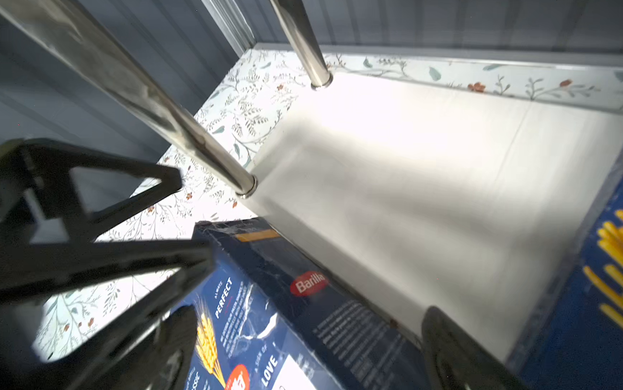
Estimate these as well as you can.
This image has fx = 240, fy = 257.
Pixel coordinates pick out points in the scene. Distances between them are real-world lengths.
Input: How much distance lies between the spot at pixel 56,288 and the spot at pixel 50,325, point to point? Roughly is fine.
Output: roughly 53 cm
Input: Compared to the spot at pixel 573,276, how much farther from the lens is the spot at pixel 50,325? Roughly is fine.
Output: Around 29 cm, I think.
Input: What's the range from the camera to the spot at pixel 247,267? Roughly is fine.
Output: Estimated at 16 cm.
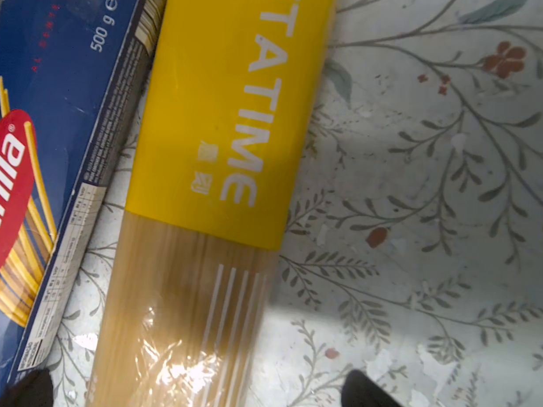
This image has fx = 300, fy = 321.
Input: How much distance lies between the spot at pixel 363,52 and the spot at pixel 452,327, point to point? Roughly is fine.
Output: roughly 13 cm
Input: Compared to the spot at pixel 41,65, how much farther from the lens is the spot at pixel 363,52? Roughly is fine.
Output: Around 5 cm, I think.
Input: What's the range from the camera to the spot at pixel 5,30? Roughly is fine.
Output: Estimated at 12 cm.
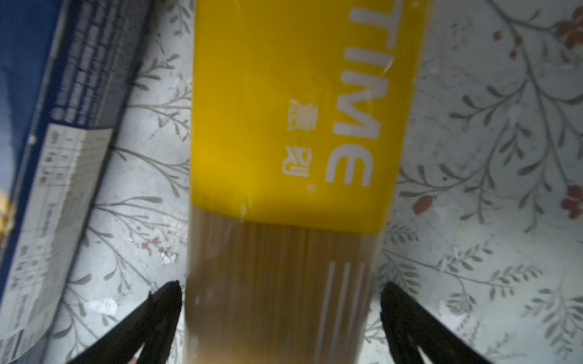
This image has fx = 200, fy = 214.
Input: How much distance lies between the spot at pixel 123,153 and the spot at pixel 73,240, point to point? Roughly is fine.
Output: roughly 4 cm
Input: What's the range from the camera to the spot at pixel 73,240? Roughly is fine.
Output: Estimated at 9 cm.
